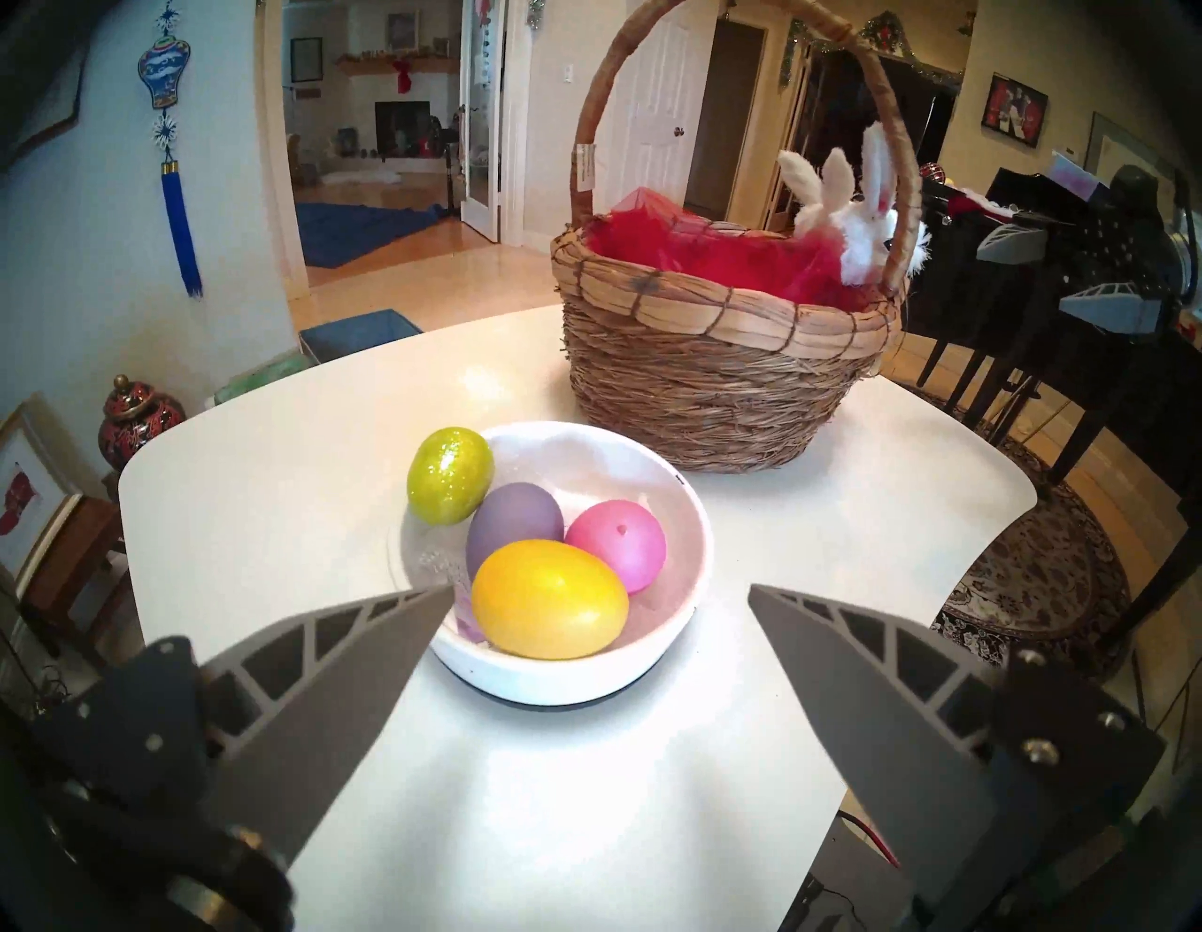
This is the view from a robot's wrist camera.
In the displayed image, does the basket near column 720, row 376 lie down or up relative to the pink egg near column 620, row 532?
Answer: Up
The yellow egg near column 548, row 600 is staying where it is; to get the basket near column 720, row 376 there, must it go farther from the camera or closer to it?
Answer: Closer
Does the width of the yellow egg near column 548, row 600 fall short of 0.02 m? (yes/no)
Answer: No
